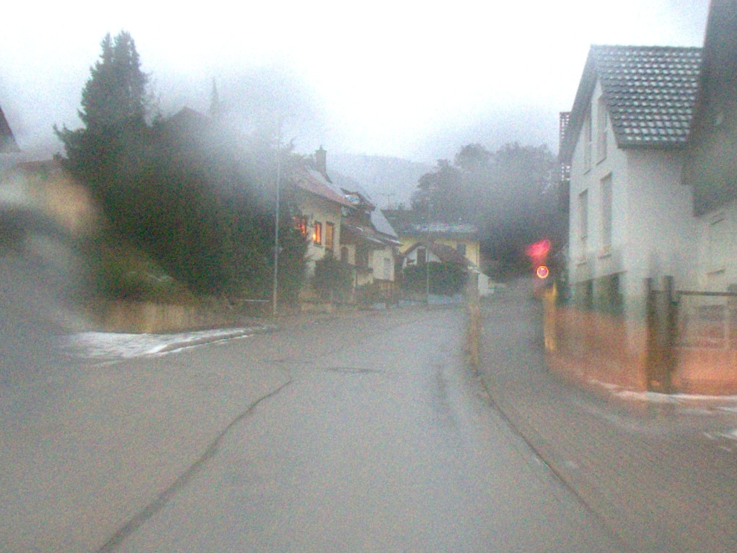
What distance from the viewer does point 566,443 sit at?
33.1 feet

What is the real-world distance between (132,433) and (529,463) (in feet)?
12.8

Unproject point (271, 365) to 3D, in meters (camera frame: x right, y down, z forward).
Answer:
(-1.77, 1.54, 18.88)

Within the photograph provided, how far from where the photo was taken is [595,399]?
13637 mm

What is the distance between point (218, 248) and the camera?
1317 inches

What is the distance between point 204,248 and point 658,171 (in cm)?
1416

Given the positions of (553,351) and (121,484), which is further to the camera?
(553,351)

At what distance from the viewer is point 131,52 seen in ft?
119

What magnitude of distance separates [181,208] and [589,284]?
1412 cm

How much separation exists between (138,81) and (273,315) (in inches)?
419

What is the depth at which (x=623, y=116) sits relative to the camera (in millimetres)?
28453

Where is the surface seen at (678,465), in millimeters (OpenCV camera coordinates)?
(2588, 1505, 8567)

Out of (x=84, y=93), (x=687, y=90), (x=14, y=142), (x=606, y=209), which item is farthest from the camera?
(x=14, y=142)

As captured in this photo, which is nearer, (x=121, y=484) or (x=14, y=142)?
(x=121, y=484)

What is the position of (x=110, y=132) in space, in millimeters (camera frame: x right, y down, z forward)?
(-8967, -4749, 35974)

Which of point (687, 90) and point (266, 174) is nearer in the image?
point (687, 90)

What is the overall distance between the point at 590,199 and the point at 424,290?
41688 millimetres

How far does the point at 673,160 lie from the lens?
27.9 meters

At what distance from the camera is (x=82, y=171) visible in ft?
116

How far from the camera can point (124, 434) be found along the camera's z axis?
10.2 meters

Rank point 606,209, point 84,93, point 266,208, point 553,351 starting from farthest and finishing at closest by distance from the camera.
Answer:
point 266,208, point 84,93, point 606,209, point 553,351

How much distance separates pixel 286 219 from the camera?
150 feet

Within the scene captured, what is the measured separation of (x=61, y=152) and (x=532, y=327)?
29348 mm
